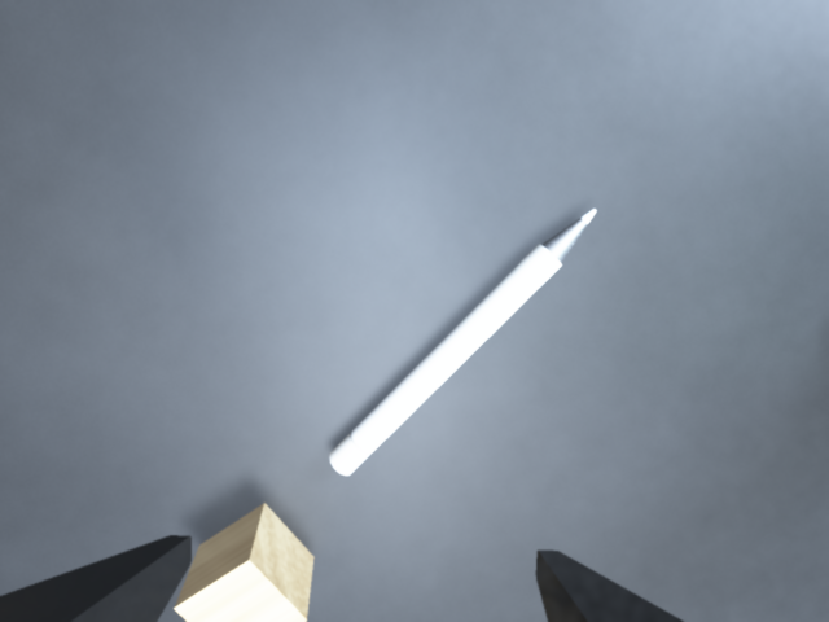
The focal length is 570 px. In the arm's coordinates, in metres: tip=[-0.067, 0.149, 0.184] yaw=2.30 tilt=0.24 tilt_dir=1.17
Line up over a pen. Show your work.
Pen: at (456, 347)
Where the gripper would land: (362, 385)
Gap right in the image ≈ 0.033 m
Gap up in the image ≈ 0.019 m
Image right, in the arm's axes = (cos(yaw), sin(yaw)) = (cos(2.30), sin(2.30)) = (-0.666, 0.746)
Image up, in the arm's axes = (-sin(yaw), cos(yaw)) = (-0.746, -0.666)
Move = gap right × image right + gap up × image up = 0.033 × (-0.666, 0.746) + 0.019 × (-0.746, -0.666) = (-0.036, 0.012) m
New position = tip + move = (-0.067, 0.149) + (-0.036, 0.012) = (-0.103, 0.161) m
Distance to move = √((-0.036)² + 0.012²) = 0.038 m
Already lined up (within 0.02 m)? 0.038 ≥ 0.02, so no
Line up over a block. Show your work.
Block: at (249, 574)
Where the gripper would land: (362, 385)
Gap right in the image ≈ -0.037 m
Gap up in the image ≈ -0.055 m
Image right, in the arm's axes = (cos(yaw), sin(yaw)) = (cos(2.30), sin(2.30)) = (-0.666, 0.746)
Image up, in the arm's axes = (-sin(yaw), cos(yaw)) = (-0.746, -0.666)
Move = gap right × image right + gap up × image up = -0.037 × (-0.666, 0.746) + (-0.055) × (-0.746, -0.666) = (0.066, 0.009) m
New position = tip + move = (-0.067, 0.149) + (0.066, 0.009) = (-0.001, 0.158) m
Distance to move = √(0.066² + 0.009²) = 0.067 m
Already lined up (within 0.02 m)? 0.067 ≥ 0.02, so no
